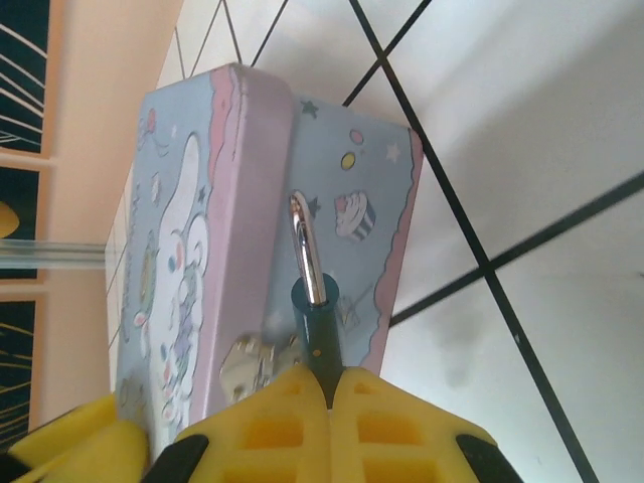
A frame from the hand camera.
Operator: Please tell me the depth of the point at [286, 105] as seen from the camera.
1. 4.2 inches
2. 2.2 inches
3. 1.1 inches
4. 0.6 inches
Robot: 1.
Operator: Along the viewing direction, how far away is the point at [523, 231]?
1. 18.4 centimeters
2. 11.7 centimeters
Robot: 2.
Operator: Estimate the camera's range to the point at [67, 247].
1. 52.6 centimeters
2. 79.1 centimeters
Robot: 2.
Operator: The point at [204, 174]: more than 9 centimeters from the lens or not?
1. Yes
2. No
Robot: 1.
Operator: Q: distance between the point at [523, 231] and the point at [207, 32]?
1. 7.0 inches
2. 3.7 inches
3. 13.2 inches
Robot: 3.
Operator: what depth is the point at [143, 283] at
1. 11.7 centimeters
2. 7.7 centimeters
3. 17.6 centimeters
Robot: 3.
